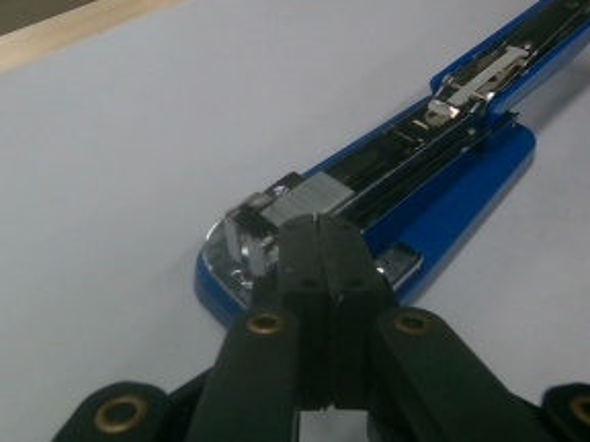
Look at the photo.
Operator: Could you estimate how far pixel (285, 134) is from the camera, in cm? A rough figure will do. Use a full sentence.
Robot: Pixel (285, 134) is at a depth of 19 cm.
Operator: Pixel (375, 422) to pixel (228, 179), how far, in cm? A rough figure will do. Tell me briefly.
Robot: Straight-line distance, pixel (375, 422) to pixel (228, 179): 12 cm.
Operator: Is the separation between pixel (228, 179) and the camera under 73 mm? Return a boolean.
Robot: false
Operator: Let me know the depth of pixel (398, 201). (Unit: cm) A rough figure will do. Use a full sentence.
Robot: The distance between the lens and pixel (398, 201) is 13 cm.
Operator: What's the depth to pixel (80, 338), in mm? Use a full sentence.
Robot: The distance from the camera to pixel (80, 338) is 129 mm.
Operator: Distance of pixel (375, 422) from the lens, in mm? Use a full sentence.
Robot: Measured from the camera, pixel (375, 422) is 73 mm away.
